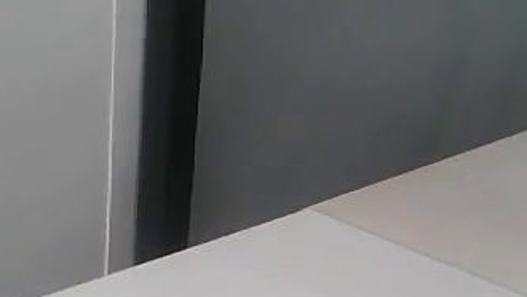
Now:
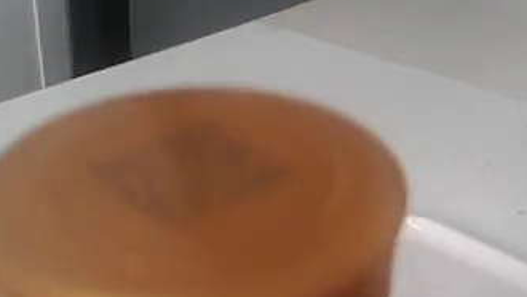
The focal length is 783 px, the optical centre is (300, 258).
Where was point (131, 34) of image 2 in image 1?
[194, 202]
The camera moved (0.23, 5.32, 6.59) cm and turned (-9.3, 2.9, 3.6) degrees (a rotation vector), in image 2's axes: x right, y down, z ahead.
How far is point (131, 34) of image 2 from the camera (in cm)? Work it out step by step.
In image 1: (194, 202)
Lens distortion: small
Corrected for the turn = (194, 202) rotated by (9.3, -2.9, -3.6) degrees = (143, 79)
Disparity in y = 79 - 34 = 45 px
Pixels from centre = 79 - 258 = -179 px
Depth = (focal length × move down - pixels from centre × move ahead) / disparity = (783 × 5.32 - (-179) × 6.59) / 45 = (4165.56 - (-1179.61)) / 45 = 5345.17 / 45 = 118.8 cm
